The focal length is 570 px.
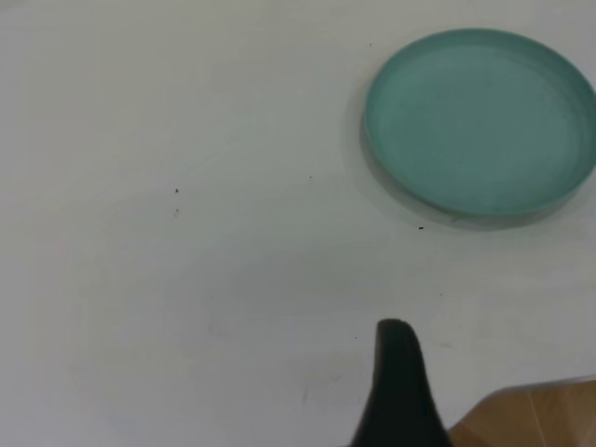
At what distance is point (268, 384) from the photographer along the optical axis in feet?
1.378

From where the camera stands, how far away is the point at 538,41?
55.1 centimetres

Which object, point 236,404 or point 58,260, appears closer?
point 236,404

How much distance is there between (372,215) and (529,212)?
0.404ft

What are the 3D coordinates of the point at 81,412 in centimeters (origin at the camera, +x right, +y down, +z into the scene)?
(-16.2, 13.2, 41.9)

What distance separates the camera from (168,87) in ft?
1.799

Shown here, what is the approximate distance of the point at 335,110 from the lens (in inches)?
20.68

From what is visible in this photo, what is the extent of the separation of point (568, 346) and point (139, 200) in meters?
0.360

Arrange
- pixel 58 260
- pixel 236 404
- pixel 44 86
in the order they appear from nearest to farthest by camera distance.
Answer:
pixel 236 404 → pixel 58 260 → pixel 44 86

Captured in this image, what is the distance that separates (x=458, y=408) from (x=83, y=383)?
10.79 inches

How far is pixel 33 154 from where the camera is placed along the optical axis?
52.0cm

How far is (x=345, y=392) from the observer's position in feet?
1.361

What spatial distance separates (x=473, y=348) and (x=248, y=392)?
169 millimetres

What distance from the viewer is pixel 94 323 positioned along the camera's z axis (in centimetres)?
44.7

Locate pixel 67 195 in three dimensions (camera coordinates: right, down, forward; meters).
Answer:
(-0.205, -0.031, 0.499)

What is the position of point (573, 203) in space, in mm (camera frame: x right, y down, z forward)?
(219, -22, 469)

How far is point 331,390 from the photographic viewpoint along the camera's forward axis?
416 mm

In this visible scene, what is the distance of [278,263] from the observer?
1.514ft

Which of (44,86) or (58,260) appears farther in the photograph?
(44,86)

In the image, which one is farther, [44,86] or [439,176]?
[44,86]

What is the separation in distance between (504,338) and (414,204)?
0.418 ft

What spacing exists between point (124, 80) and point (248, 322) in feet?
0.909

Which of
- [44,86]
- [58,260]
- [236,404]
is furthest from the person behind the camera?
[44,86]
